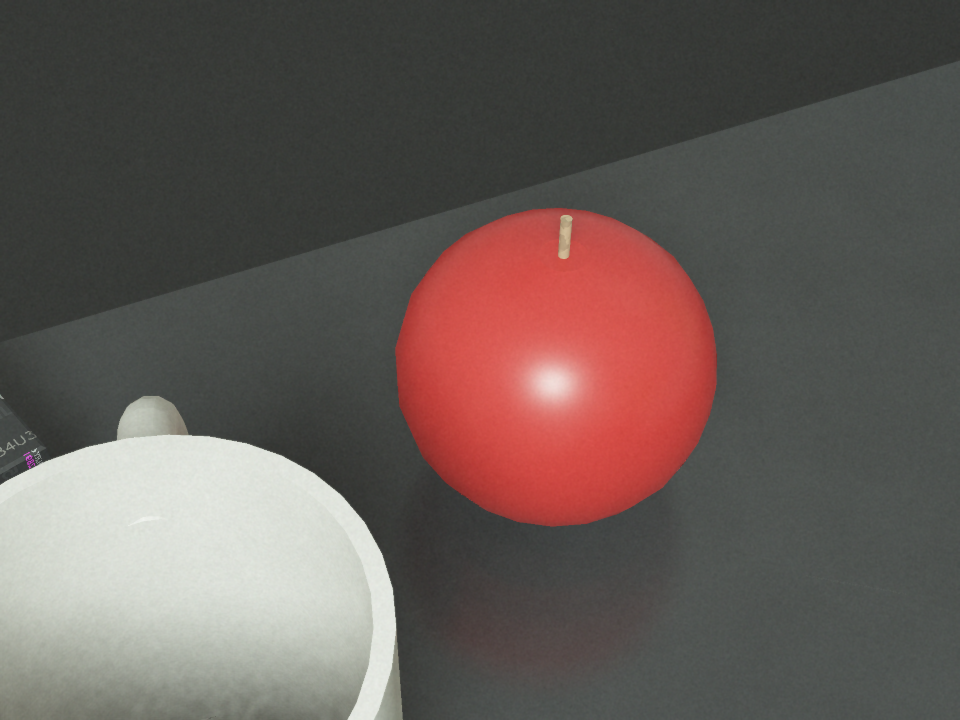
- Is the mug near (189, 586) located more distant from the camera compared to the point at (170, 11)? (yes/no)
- No
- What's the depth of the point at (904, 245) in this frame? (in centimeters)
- 37.7 cm
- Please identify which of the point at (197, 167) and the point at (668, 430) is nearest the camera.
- The point at (668, 430)
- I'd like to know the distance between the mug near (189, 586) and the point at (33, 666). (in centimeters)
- 2.7 cm
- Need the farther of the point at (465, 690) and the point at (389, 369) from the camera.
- The point at (389, 369)
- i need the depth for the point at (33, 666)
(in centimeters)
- 20.1 cm
